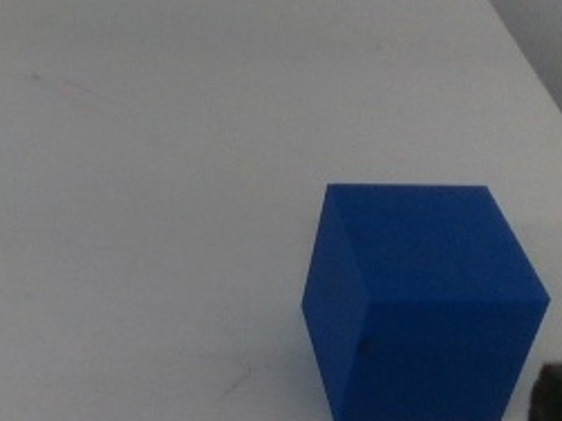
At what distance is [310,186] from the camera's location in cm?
40.1

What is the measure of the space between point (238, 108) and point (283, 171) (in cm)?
4.5

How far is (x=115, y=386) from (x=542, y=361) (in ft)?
0.459

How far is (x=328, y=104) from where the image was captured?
0.450 metres

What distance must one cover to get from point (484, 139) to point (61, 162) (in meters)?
0.183

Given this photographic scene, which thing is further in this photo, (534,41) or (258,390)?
(534,41)

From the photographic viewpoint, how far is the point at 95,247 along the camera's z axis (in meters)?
0.351

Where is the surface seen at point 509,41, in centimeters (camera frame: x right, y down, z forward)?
(11.6, -8.7, 53.2)

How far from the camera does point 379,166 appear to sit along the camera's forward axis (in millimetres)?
420

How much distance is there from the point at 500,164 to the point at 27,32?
0.715ft

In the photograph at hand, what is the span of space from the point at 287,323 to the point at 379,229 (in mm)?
59

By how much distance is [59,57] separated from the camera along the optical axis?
0.446 m

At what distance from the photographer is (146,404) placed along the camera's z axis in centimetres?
30.2

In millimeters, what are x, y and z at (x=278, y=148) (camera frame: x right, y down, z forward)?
(-1, -25, 418)

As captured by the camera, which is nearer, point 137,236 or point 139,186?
point 137,236

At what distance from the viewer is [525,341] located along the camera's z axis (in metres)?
0.295

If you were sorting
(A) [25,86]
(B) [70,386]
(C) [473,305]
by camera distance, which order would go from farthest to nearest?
(A) [25,86]
(B) [70,386]
(C) [473,305]

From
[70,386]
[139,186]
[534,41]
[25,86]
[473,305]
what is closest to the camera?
[473,305]

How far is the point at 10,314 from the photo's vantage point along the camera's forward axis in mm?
320

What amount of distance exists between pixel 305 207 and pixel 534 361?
99 millimetres

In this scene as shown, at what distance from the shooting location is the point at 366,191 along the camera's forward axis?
1.014 feet

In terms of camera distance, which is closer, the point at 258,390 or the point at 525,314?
the point at 525,314

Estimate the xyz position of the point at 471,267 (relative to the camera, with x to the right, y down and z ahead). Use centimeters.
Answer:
(5.2, 1.6, 28.9)
